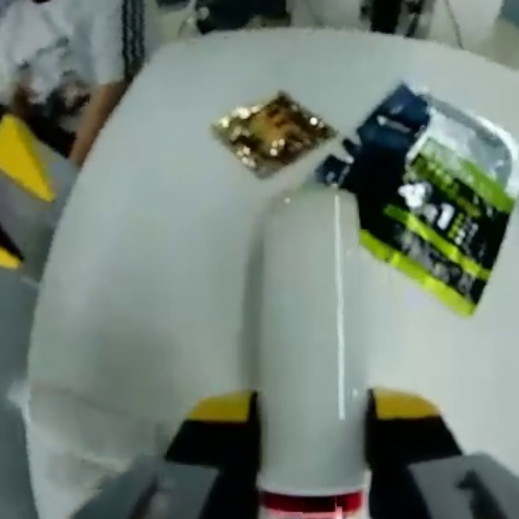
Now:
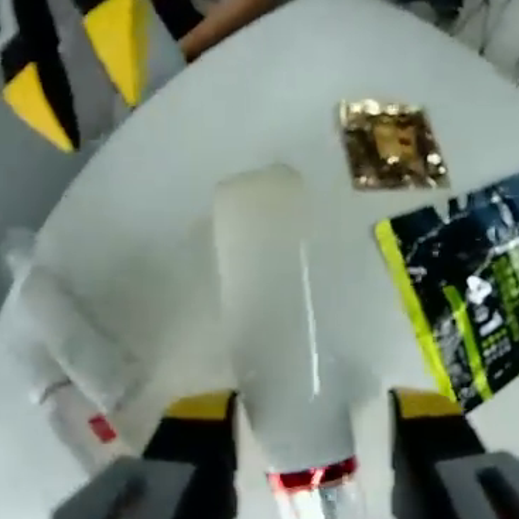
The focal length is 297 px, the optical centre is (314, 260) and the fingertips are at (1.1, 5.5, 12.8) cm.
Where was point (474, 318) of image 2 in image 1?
[427, 219]
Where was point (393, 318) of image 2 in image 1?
[360, 260]
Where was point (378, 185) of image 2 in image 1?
[277, 166]
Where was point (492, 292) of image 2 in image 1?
[427, 189]
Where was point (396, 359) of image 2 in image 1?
[375, 295]
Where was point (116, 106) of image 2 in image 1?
[41, 211]
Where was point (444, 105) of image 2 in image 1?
[298, 80]
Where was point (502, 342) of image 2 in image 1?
[467, 225]
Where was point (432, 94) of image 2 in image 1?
[284, 77]
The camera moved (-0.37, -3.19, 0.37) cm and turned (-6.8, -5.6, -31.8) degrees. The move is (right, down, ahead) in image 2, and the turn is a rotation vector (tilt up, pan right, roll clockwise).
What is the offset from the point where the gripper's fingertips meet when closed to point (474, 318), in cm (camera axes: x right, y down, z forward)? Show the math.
In image 1: (427, 219)
Lens distortion: too large to triangulate
Depth by eye ≈ 14.4 cm
Right of the camera ≈ 8.8 cm
Down from the camera ≈ 3.2 cm
From the fingertips = (right, down, depth) - fingertips = (8.8, 3.2, 14.4) - (1.1, 5.5, 12.8) = (7.7, -2.3, 1.6) cm
If I closed now, would that point be between the fingertips? no
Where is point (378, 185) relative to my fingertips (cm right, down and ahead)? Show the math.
In image 1: (277, 166)
Lens distortion: small
Without the rotation = (277, 166) rotated by (6.8, 5.6, 31.8) degrees = (371, 129)
Shift in y = 129 - 185 = -56 px
Pixels from centre = 129 - 260 = -131 px
Depth = (focal length · move down - pixels from centre · move ahead) / shift = (297 · (-3.19) - (-131) · 0.37) / (-56) = (-947.43 - (-48.47)) / (-56) = -898.96 / (-56) = 16.1 cm
Right of the camera ≈ 3.6 cm
Down from the camera ≈ -4.2 cm
From the fingertips = (right, down, depth) - fingertips = (3.6, -4.2, 16.1) - (1.1, 5.5, 12.8) = (2.5, -9.7, 3.3) cm
If I closed now, would that point be between the fingertips? no
